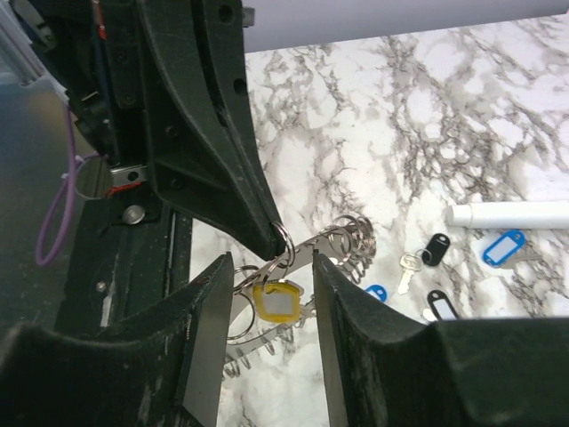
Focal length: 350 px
To end up at the blue tag located at (512, 239), should the yellow-tagged key be nudged left or right?
Right

Which horizontal direction does the yellow-tagged key take toward the black tag located at (437, 246) in this image, right or left?
Right

Suppose the black tag located at (437, 246) doesn't move. Would the yellow-tagged key have to travel farther from the camera or closer to the camera to reach it?
Farther

The blue tag located at (512, 239) is fixed. To meet it, should the yellow-tagged key go farther from the camera or closer to the camera? Reply with one of those two words.
Farther

Would the robot find the yellow-tagged key too wide for its fingers, which open to 37 mm?
No

Going by the picture alone, is the yellow-tagged key up or down from the blue tag located at (512, 239)? One word.
Down

